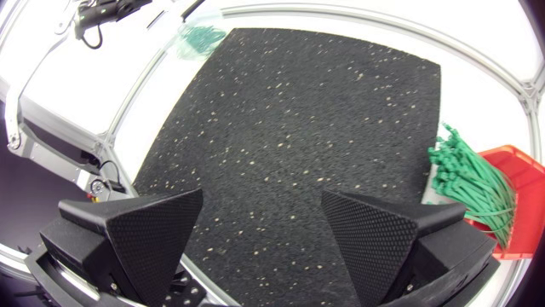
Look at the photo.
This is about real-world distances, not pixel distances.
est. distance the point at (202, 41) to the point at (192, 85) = 16.3 centimetres
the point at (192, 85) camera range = 50.4 centimetres
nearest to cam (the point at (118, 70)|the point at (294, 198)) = The point at (294, 198)
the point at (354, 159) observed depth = 27.6 centimetres
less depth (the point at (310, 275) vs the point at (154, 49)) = The point at (310, 275)
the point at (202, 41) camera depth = 53.1 centimetres
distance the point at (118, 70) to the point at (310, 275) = 91.7 centimetres
